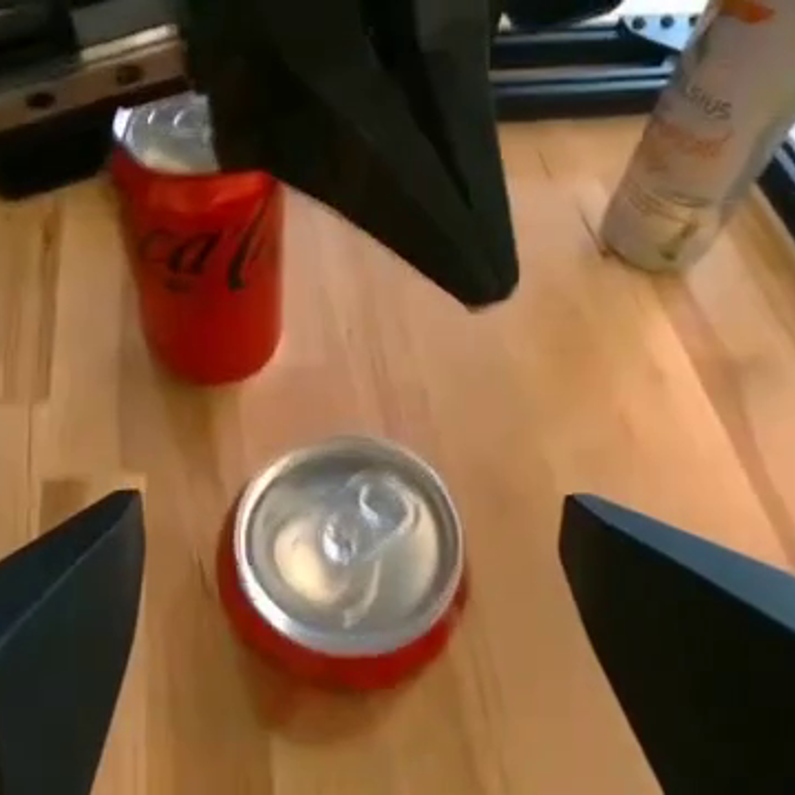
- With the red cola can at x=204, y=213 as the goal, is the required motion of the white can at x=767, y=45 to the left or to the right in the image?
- left
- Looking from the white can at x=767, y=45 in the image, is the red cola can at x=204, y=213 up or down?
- down
